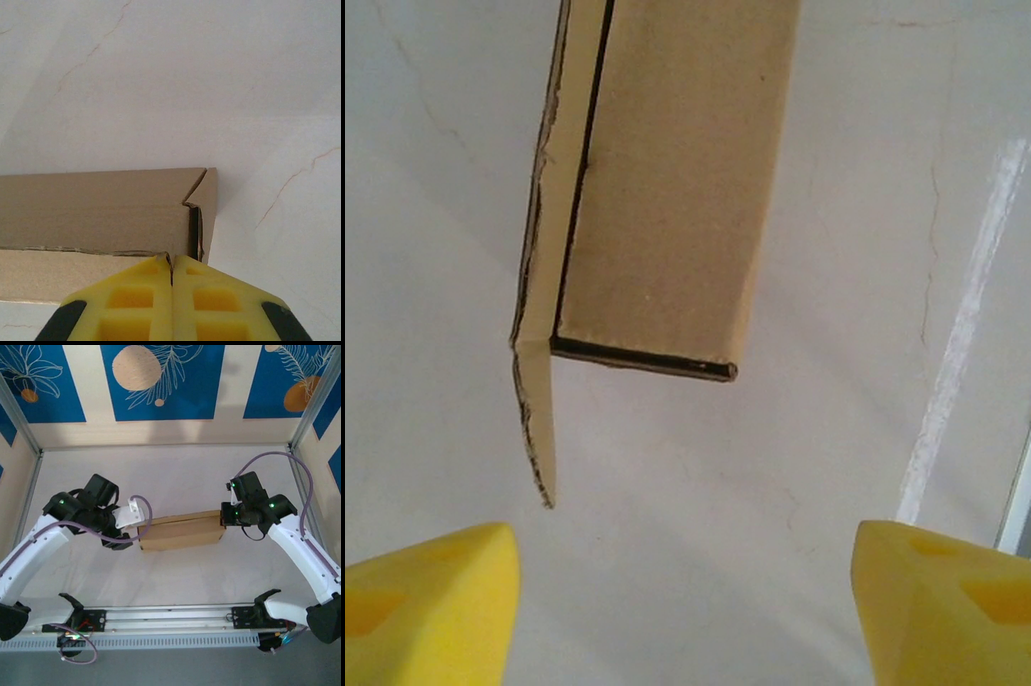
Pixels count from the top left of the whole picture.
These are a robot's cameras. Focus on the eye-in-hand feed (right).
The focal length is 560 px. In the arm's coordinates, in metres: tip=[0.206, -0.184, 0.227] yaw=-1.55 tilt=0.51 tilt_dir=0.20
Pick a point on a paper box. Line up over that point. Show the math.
Paper box: at (676, 172)
Where the gripper would land: (721, 425)
Error right in the image ≈ -0.006 m
Error up in the image ≈ 0.083 m
Image right, in the arm's axes = (cos(yaw), sin(yaw)) = (cos(-1.55), sin(-1.55)) = (0.021, -1.000)
Image up, in the arm's axes = (-sin(yaw), cos(yaw)) = (1.000, 0.021)
Move = error right × image right + error up × image up = -0.006 × (0.021, -1.000) + 0.083 × (1.000, 0.021) = (0.083, 0.008) m
Target = tip + move = (0.206, -0.184) + (0.083, 0.008) = (0.289, -0.176) m
Length of the move = √(0.083² + 0.008²) = 0.083 m
Lined up before moving (within 0.02 m)? 0.083 ≥ 0.02, so no
